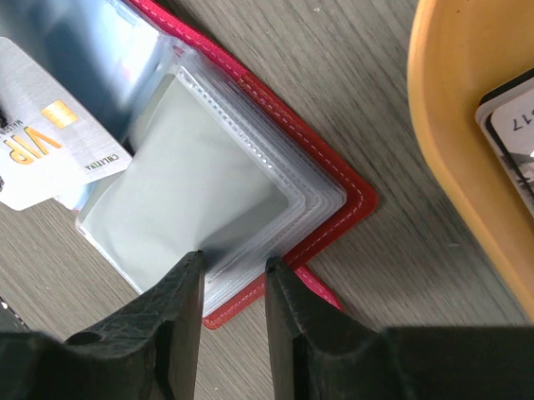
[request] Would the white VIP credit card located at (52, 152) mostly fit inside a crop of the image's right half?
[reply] no
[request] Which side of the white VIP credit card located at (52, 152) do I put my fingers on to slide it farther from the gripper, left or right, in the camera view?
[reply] right
